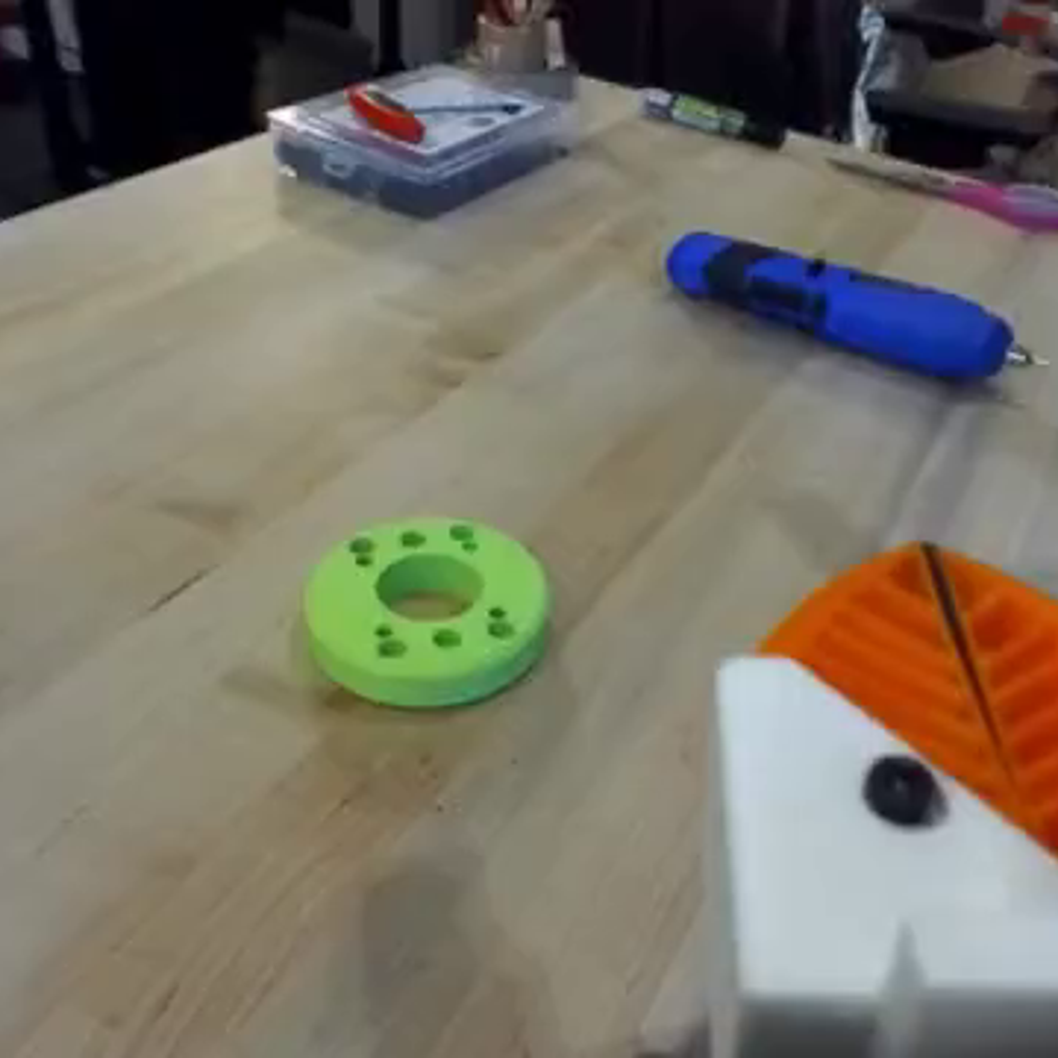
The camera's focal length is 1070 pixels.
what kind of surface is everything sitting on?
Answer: the things are on a light wooden tabletop.
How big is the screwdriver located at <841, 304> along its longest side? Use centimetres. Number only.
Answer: 21.1
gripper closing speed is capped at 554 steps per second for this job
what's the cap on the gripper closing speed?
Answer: it's capped at 554 steps per second.
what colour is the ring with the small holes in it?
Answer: bright lime green
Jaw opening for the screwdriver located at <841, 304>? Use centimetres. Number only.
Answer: 4.3
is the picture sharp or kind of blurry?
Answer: a bit soft and blurry
